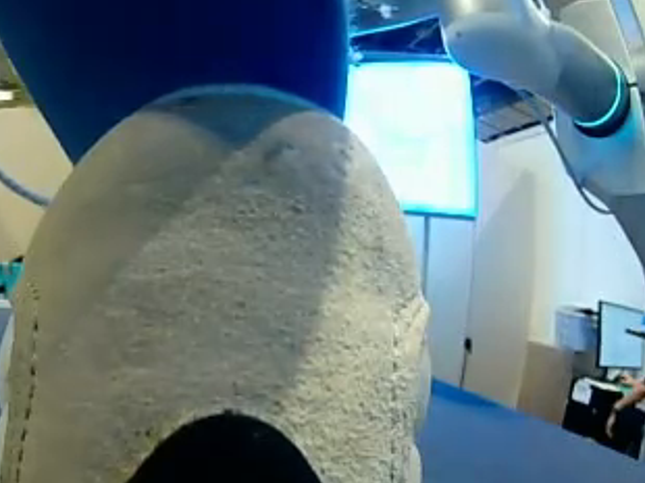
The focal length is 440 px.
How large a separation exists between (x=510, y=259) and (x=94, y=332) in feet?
10.362

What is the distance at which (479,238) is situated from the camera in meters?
2.830

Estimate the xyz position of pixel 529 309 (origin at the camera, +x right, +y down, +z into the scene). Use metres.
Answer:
(1.523, 0.395, 2.927)

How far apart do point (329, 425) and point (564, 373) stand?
3.084 meters

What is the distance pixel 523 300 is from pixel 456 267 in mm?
757

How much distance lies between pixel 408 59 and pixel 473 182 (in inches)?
22.57

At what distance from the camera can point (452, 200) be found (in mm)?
1644

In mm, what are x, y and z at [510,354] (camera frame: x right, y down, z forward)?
(1361, 703, 2840)

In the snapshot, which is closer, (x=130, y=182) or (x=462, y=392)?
(x=130, y=182)

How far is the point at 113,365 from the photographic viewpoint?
0.152 feet

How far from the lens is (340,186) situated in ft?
0.211

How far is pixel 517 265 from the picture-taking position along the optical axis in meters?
2.911

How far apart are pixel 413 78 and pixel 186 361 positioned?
187.2 cm

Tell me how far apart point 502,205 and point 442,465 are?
298.3 cm

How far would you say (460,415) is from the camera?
369 mm

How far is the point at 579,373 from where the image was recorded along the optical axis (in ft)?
7.967

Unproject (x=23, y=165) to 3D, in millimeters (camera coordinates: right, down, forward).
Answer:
(-1693, -537, 2145)

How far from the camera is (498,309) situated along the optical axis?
2823 mm

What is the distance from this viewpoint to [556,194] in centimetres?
295.1

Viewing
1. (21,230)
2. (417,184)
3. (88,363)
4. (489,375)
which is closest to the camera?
(88,363)

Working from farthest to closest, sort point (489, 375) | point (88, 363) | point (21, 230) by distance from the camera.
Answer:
point (489, 375) > point (21, 230) > point (88, 363)

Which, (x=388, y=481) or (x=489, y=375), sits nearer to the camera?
(x=388, y=481)

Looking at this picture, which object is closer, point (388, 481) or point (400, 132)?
point (388, 481)
